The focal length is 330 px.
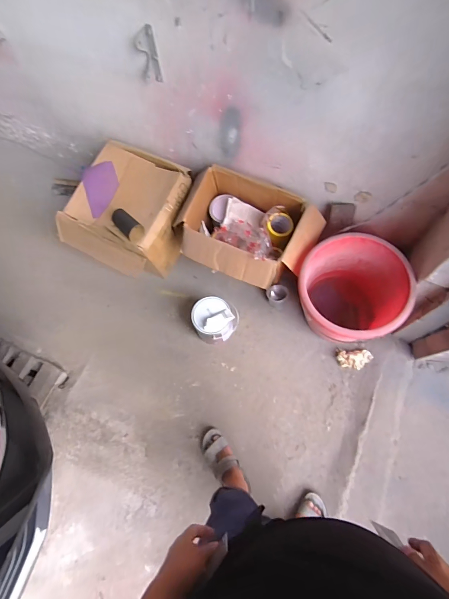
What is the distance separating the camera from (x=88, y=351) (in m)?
1.43

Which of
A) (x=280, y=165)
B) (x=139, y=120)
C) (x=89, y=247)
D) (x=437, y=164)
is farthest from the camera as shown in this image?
(x=89, y=247)

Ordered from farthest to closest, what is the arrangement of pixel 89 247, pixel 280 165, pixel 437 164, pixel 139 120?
1. pixel 89 247
2. pixel 139 120
3. pixel 280 165
4. pixel 437 164

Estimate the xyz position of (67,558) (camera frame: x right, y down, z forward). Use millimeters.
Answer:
(-553, 915, 1151)

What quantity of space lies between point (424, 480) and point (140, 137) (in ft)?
5.89

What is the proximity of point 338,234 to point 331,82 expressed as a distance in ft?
1.74

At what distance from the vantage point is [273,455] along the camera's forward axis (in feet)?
4.13

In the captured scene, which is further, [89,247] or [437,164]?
[89,247]

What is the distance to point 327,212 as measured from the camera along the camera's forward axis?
1.26 meters

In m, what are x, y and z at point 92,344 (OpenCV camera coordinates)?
(-0.579, 0.197, 1.434)

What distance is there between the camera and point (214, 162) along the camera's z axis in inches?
51.23

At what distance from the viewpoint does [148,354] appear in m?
1.42

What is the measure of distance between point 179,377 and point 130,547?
60.6 cm

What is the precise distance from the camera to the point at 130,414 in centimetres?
131.6

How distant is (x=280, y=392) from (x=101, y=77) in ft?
4.63

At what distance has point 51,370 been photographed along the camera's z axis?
4.630ft

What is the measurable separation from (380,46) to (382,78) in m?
0.08

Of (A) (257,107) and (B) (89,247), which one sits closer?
(A) (257,107)

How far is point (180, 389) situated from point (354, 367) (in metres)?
0.72

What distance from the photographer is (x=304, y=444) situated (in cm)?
125.8

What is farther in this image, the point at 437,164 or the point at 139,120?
the point at 139,120

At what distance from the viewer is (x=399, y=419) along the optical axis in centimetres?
129.0

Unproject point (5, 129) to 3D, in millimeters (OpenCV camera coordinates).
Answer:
(-1205, -936, 1798)
